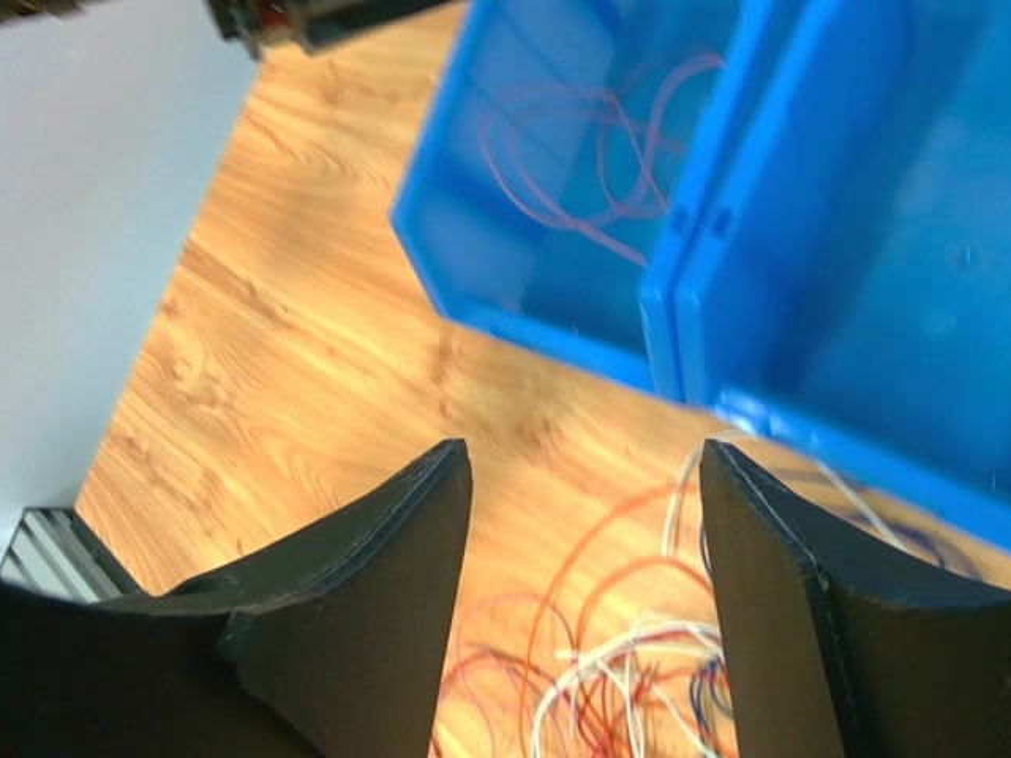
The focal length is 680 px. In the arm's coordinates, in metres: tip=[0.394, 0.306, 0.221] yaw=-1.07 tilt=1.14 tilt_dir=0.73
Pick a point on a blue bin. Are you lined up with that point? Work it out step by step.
Blue bin: at (975, 253)
Where the gripper would land if lowered straight down: (780, 486)
Error right in the image ≈ 0.095 m
Error up in the image ≈ 0.102 m
Image right, in the arm's axes = (cos(yaw), sin(yaw)) = (cos(-1.07), sin(-1.07)) = (0.480, -0.877)
Image up, in the arm's axes = (-sin(yaw), cos(yaw)) = (0.877, 0.480)
Move = error right * image right + error up * image up = 0.095 * (0.480, -0.877) + 0.102 * (0.877, 0.480) = (0.135, -0.034) m
Goal = tip + move = (0.394, 0.306) + (0.135, -0.034) = (0.529, 0.272) m
Distance to move = sqrt(0.135^2 + (-0.034)^2) = 0.139 m
Lined up (within 0.02 m)? 0.139 >= 0.02, so no
